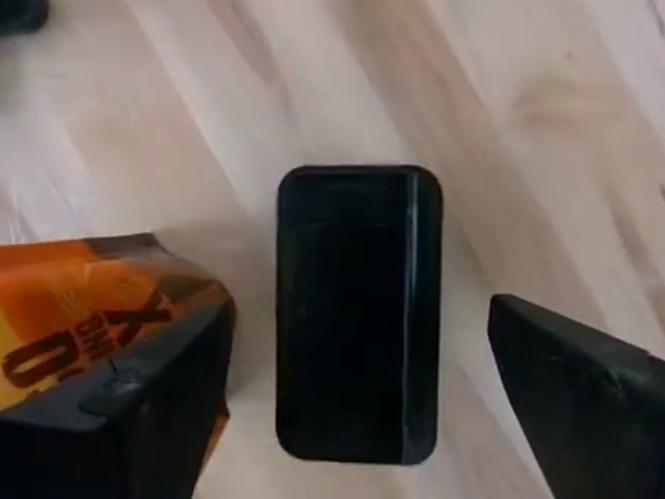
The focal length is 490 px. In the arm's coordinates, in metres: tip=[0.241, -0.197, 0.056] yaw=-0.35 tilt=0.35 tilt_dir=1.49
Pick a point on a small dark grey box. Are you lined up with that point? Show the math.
Small dark grey box: at (358, 310)
Where the gripper would land: (363, 316)
Error right in the image ≈ 0.000 m
Error up in the image ≈ 0.004 m
Image right, in the arm's axes = (cos(yaw), sin(yaw)) = (cos(-0.35), sin(-0.35)) = (0.939, -0.343)
Image up, in the arm's axes = (-sin(yaw), cos(yaw)) = (0.343, 0.939)
Move = error right * image right + error up * image up = 0.000 * (0.939, -0.343) + 0.004 * (0.343, 0.939) = (0.001, 0.004) m
Target = tip + move = (0.241, -0.197) + (0.001, 0.004) = (0.242, -0.193) m
Distance to move = sqrt(0.001^2 + 0.004^2) = 0.004 m
Lined up (within 0.02 m)? 0.004 < 0.02, so yes
